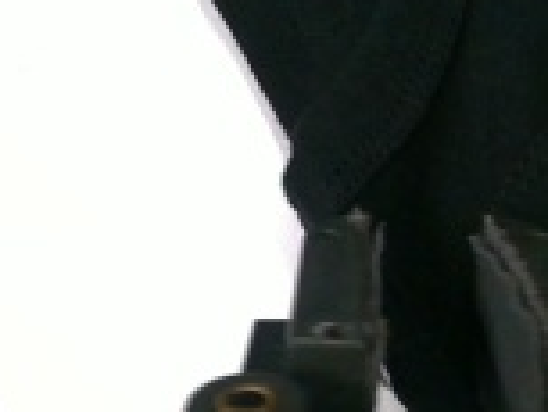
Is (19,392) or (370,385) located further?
(19,392)

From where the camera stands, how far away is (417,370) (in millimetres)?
99

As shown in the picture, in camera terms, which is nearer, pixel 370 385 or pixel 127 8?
pixel 370 385

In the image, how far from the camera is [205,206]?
0.151 meters

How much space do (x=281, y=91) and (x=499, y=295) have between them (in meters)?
0.080

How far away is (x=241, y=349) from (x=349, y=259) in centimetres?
5.4

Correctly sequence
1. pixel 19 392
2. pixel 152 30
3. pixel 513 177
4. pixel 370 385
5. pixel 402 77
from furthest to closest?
1. pixel 152 30
2. pixel 19 392
3. pixel 402 77
4. pixel 513 177
5. pixel 370 385

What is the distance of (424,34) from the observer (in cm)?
13.8

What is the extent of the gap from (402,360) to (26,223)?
0.095m

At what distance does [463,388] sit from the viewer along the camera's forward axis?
9.7 centimetres

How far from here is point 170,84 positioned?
165 millimetres

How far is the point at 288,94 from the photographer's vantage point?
153mm

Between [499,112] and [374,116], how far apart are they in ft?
0.075

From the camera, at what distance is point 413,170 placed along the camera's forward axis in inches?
4.56

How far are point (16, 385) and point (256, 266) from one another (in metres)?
0.052

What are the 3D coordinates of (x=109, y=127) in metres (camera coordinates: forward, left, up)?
(0.167, 0.034, 0.016)

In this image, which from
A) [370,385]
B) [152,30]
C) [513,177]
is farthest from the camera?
[152,30]

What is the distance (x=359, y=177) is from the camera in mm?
128

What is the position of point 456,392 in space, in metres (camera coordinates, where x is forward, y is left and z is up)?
(0.097, -0.023, -0.024)

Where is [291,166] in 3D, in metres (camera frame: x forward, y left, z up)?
(0.143, -0.004, 0.007)

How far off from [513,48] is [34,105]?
106 mm

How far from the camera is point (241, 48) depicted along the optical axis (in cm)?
16.1
